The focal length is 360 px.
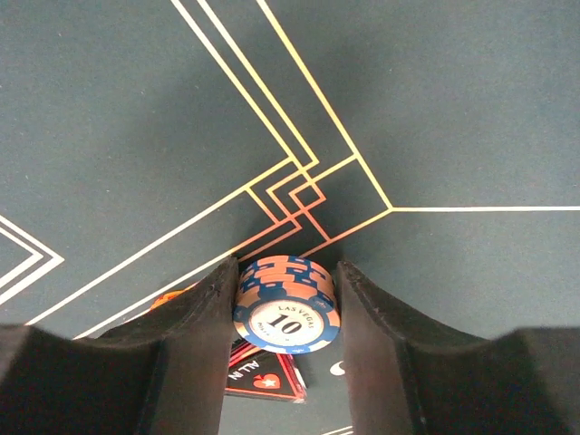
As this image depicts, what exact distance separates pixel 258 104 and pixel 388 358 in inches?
3.19

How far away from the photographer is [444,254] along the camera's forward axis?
0.493 ft

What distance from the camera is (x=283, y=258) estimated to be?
0.137 m

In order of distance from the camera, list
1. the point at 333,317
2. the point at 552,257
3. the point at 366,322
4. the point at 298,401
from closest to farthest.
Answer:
the point at 366,322
the point at 333,317
the point at 552,257
the point at 298,401

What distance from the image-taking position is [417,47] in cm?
10.3

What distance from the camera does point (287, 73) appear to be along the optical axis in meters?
0.106

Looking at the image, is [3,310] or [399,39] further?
[3,310]

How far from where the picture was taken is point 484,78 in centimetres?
10.8

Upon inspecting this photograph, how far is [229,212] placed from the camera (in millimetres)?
134

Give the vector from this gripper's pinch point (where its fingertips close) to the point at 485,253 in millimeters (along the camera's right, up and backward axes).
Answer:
(85, 6, -2)

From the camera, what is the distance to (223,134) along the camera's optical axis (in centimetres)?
11.6

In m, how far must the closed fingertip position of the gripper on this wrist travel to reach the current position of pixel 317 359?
0.072

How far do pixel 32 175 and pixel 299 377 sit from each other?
0.516ft

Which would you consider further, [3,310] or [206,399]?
[3,310]

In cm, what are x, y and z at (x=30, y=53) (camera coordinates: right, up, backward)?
(-7.4, 4.8, -10.0)

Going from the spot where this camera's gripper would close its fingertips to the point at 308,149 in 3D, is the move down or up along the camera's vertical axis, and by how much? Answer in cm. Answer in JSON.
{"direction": "up", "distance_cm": 4.4}

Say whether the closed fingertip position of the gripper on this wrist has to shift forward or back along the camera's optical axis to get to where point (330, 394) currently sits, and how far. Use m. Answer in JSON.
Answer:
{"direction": "forward", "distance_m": 0.066}

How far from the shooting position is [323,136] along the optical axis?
4.64 inches

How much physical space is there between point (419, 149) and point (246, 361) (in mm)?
128

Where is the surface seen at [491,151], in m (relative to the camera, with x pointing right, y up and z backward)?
(0.070, 0.024, -0.123)

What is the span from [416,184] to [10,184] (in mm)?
145

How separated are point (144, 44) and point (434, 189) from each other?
0.352 feet

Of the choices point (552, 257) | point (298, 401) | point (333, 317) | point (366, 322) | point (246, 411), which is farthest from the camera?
point (246, 411)

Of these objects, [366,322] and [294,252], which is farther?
[294,252]

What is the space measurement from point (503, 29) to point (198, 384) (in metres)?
0.126

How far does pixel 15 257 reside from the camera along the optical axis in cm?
14.4

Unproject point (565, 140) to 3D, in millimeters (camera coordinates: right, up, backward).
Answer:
(95, 28, -121)
